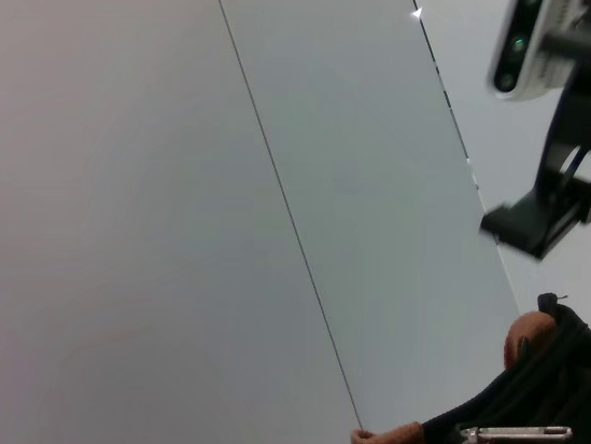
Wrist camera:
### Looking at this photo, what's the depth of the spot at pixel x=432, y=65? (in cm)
Somewhere near 89.4 cm.

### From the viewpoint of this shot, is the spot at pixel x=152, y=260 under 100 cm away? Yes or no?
yes

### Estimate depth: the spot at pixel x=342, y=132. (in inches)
Roughly 28.8 in.

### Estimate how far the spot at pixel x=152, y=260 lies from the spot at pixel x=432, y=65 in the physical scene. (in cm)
That's roughly 53.3 cm.

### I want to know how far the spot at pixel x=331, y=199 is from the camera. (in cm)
It's roughly 69.8 cm from the lens.

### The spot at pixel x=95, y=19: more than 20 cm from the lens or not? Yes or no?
yes

